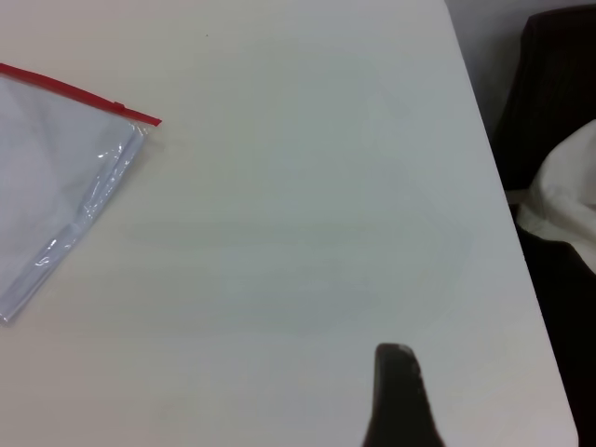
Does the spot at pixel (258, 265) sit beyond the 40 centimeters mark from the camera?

Yes.

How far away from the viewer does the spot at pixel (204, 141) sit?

Roughly 59.3 centimeters.

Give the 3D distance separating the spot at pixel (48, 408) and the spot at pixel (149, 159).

Roughly 25.1 centimeters.

